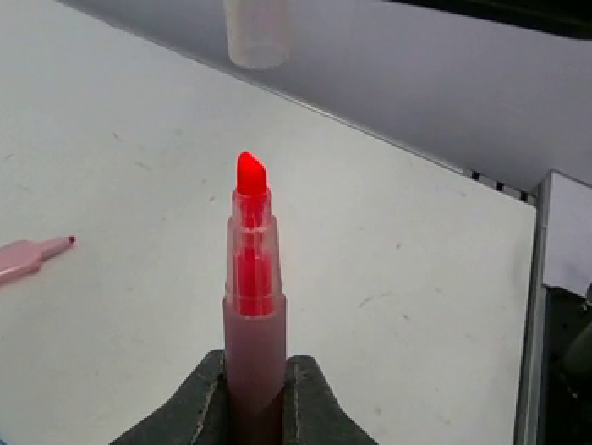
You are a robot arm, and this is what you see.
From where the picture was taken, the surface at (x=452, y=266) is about 615mm away.
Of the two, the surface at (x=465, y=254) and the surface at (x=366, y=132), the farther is the surface at (x=366, y=132).
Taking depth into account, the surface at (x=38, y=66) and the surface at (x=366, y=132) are 338mm apart.
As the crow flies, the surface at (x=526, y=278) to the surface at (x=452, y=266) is 79mm.
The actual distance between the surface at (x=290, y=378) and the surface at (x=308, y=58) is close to 668mm.
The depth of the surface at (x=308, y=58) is 758mm.
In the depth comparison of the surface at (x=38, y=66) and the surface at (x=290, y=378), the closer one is the surface at (x=290, y=378).
